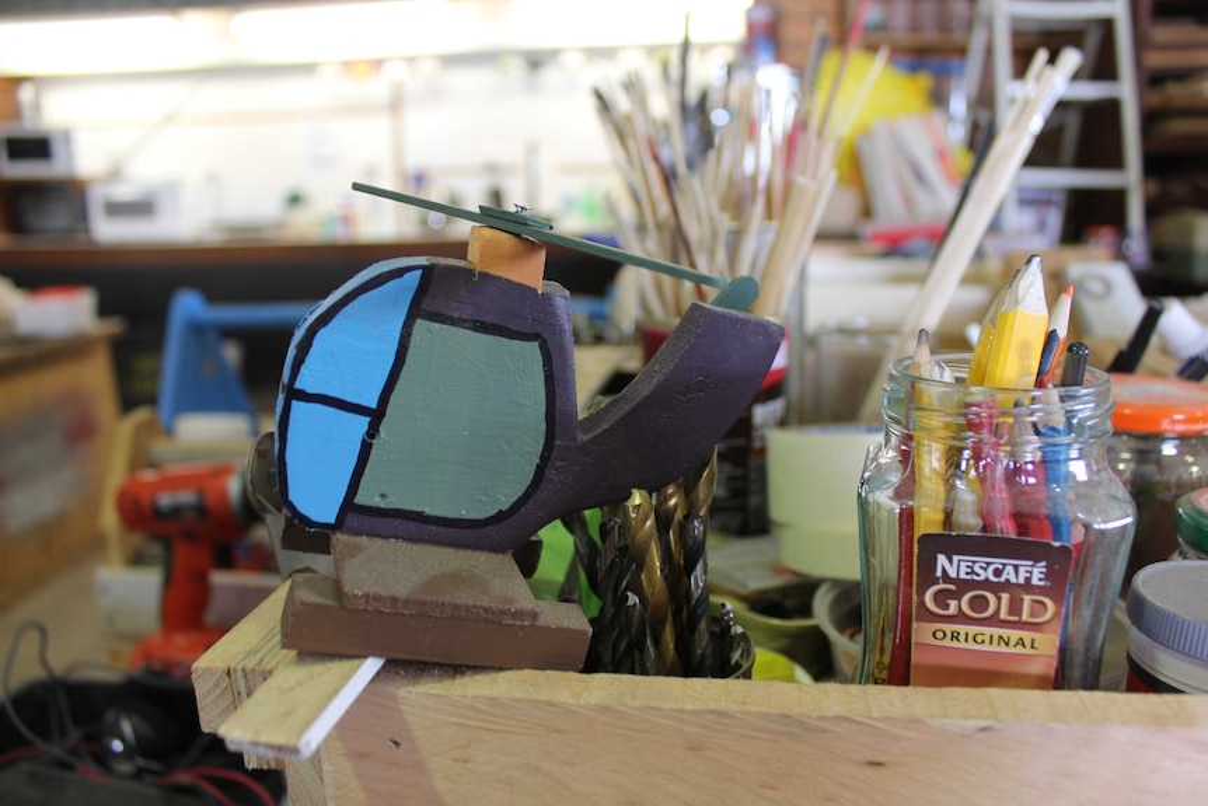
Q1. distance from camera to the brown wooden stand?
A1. about 17.2 inches

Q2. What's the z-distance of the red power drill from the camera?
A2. about 49.8 inches

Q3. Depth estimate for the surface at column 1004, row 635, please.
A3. about 18.1 inches

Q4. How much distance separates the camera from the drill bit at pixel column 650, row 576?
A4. about 19.7 inches

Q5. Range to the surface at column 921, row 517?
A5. about 18.6 inches

